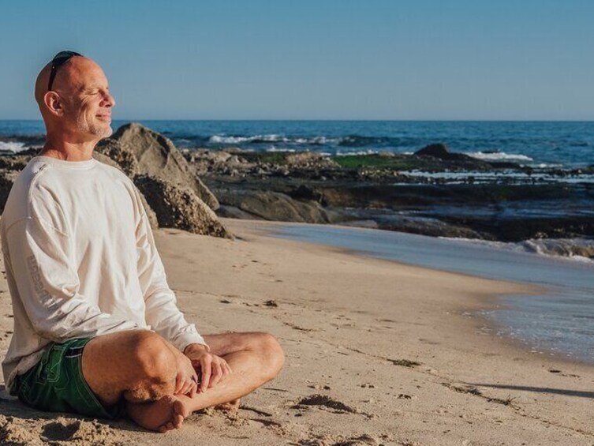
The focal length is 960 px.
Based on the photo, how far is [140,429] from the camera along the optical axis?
383cm

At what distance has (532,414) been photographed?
16.2 ft

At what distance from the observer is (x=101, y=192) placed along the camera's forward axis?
3908 millimetres

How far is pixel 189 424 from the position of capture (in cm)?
401

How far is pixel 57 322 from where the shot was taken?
12.2ft

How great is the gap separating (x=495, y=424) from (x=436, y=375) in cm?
129

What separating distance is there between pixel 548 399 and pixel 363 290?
3966mm

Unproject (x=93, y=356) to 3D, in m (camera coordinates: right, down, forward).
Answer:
(-0.78, 0.51, 3.70)

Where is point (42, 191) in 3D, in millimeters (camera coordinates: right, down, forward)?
(-987, -123, 3726)

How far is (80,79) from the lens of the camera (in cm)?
387

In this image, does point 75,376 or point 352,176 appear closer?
point 75,376

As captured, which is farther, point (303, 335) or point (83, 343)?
point (303, 335)

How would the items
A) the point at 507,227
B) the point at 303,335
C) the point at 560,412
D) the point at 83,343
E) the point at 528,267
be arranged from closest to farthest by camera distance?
1. the point at 83,343
2. the point at 560,412
3. the point at 303,335
4. the point at 528,267
5. the point at 507,227

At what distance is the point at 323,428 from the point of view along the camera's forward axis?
13.5 ft

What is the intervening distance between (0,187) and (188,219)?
2.35m

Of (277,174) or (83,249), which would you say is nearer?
(83,249)

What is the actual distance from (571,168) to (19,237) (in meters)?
35.4

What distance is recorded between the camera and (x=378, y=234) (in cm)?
1649

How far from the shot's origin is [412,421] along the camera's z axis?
14.4 ft

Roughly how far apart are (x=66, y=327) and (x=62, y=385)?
30 cm

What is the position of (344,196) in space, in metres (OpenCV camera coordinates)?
(1.10, -0.62, 22.35)

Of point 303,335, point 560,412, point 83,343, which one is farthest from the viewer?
point 303,335

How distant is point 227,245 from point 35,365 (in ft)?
25.1
